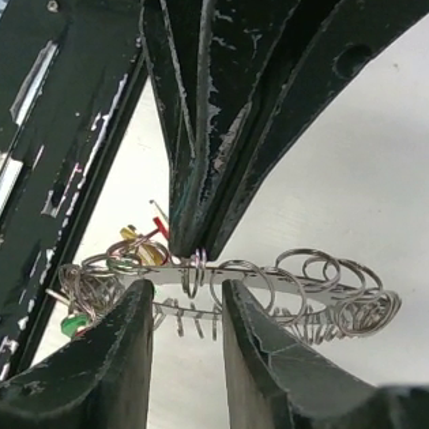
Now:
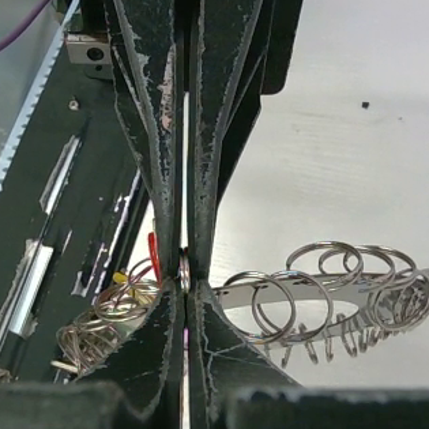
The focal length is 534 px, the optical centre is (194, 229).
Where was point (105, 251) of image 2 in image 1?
[79, 171]
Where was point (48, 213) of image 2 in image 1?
[19, 123]
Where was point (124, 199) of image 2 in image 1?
[103, 118]
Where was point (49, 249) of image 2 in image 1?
[19, 164]
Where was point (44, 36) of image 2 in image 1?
out of view
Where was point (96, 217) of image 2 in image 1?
[71, 133]
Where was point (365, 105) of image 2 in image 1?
hidden
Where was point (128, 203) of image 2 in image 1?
[107, 123]
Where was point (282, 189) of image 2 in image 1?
hidden
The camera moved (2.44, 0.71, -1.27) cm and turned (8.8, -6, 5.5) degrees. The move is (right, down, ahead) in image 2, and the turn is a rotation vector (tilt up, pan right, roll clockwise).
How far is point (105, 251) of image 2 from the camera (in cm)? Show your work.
Match in image 1: (79, 171)
Lens distortion: small
With the camera's turn undone = (79, 171) rotated by (-8.8, 6, -5.5) degrees = (136, 262)
Parallax in x = 136 - 105 = 31 px
Pixels from centre = 136 - 194 = -58 px
Depth = (focal length * move right - pixels from centre * move ahead) / parallax = (534 * 2.44 - (-58) * (-1.27)) / 31 = (1302.96 - 73.66) / 31 = 1229.3 / 31 = 39.7 cm
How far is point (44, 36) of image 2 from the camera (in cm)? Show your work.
Match in image 1: out of view, so can't triangulate
Depth ≈ 50.2 cm
